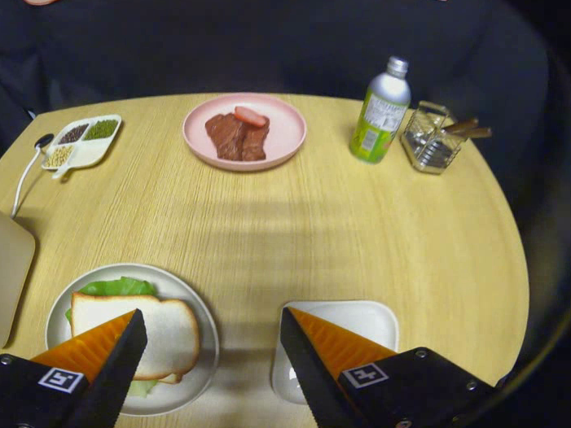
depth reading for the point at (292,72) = 550 mm
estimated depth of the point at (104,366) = 71 mm
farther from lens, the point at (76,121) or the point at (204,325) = the point at (76,121)
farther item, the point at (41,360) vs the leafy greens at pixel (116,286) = the leafy greens at pixel (116,286)
